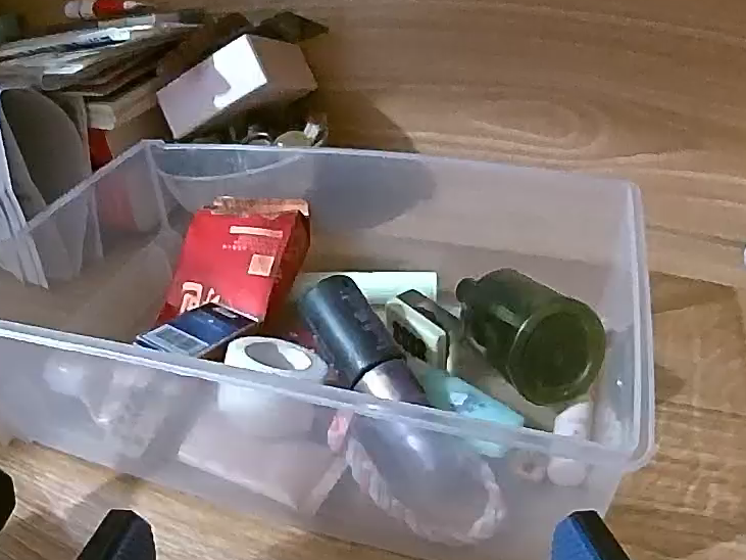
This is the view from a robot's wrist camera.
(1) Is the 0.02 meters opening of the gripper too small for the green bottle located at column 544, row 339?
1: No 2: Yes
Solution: 2: Yes
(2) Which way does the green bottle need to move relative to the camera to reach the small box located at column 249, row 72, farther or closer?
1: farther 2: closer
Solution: 1: farther
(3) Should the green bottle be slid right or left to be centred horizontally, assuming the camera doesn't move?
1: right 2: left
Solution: 2: left
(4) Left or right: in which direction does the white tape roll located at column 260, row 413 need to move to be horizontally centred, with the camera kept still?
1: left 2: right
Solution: 2: right
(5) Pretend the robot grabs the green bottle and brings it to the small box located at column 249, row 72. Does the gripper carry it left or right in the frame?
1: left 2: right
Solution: 1: left
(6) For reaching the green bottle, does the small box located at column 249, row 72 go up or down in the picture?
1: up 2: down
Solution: 2: down
